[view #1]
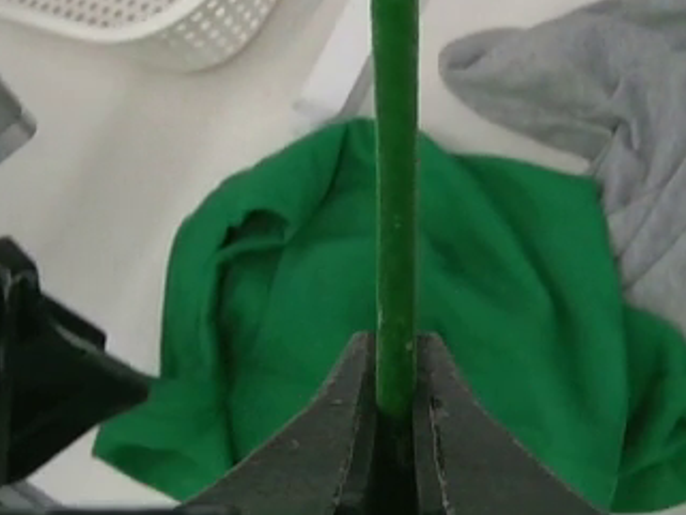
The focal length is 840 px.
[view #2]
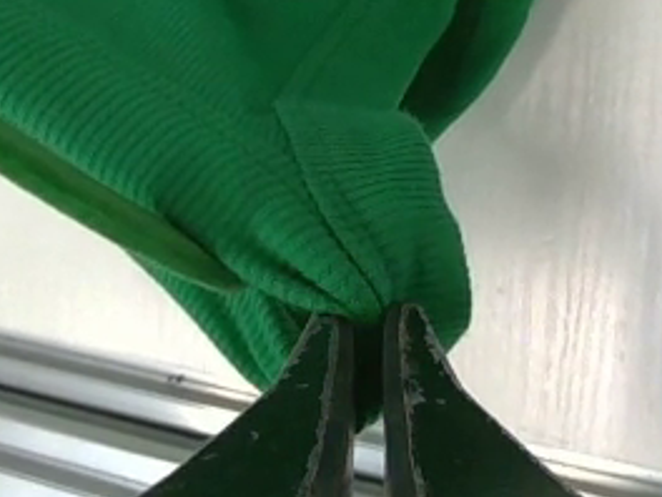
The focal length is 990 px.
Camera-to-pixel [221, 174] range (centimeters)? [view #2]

~15.2 centimeters.

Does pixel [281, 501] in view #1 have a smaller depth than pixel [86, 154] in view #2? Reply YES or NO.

YES.

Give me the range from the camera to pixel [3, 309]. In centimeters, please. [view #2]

~34.5 centimeters.

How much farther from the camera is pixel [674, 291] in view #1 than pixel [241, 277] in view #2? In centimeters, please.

21.7 centimeters.

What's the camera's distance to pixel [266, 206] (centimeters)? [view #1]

~43.6 centimeters.

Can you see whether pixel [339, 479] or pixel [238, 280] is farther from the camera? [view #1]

Pixel [238, 280].

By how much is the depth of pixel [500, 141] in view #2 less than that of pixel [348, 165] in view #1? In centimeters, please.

18.9 centimeters.

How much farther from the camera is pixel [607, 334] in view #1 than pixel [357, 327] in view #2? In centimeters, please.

21.9 centimeters.

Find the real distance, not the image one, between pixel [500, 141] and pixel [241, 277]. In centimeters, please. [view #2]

~13.6 centimeters.

